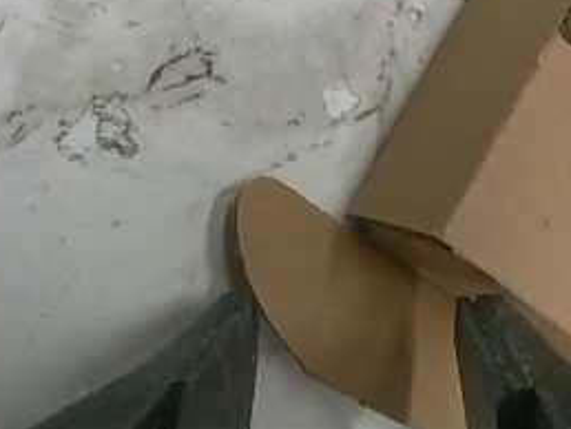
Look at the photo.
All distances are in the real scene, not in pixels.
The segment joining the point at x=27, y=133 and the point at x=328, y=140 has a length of 52 millimetres.
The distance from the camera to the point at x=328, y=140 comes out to 160 millimetres.
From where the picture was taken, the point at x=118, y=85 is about 143 millimetres away.
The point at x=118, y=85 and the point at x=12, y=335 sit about 43 millimetres from each other.
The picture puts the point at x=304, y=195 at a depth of 159 millimetres.
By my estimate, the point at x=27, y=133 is 139 millimetres from the camera.
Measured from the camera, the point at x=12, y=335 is 142 millimetres away.
